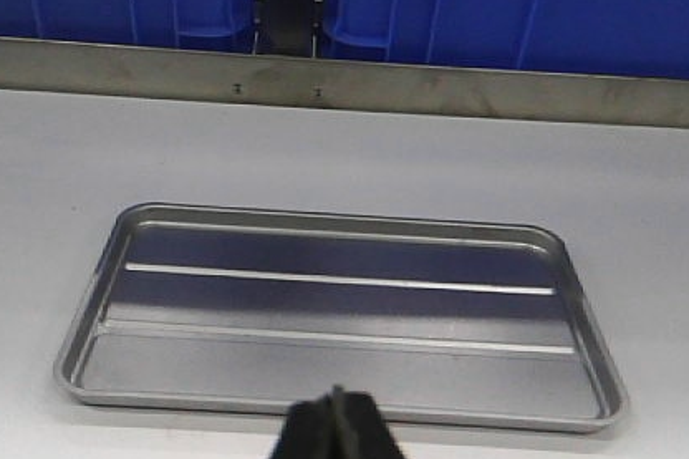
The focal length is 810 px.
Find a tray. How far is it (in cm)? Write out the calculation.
Pixel: (217, 309)
Endpoints: (82, 301), (598, 332)
Apparent size = sqrt((598 - 82)^2 + (332 - 301)^2) = 517 px
Physical size: about 24.0 cm
Depth = focal length * physical size / apparent size = 810 * 24.0 / 517 = 37.6 cm
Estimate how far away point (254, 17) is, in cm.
59.9
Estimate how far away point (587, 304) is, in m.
0.40
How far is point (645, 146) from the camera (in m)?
0.56
